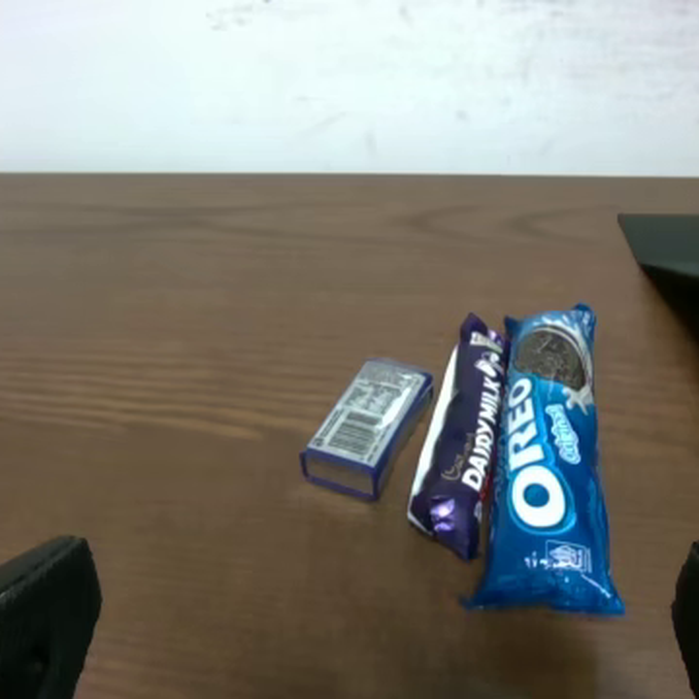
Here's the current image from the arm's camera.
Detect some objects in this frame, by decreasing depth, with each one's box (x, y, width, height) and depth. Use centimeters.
purple chocolate bar: [408, 315, 99, 246], 29.2 cm
blue Oreo cookie packet: [464, 305, 159, 311], 24.5 cm

